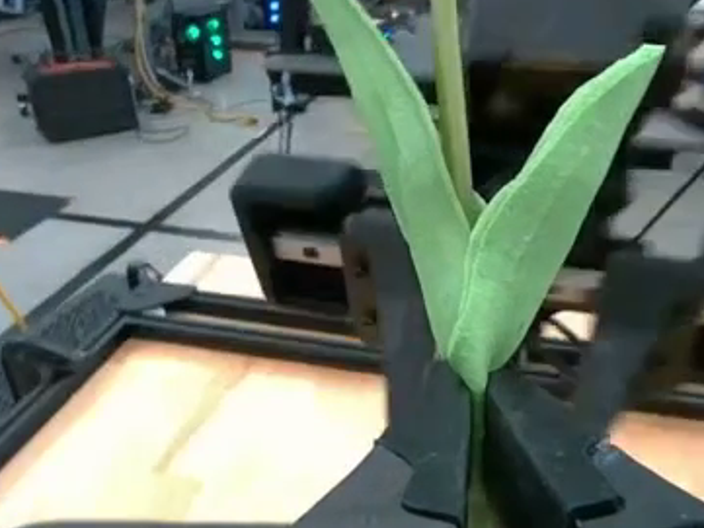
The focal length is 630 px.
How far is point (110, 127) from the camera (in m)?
3.712
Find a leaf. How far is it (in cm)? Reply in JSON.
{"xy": [392, 108], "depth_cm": 11.4}
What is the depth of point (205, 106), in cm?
420.4
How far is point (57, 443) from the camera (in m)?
0.514
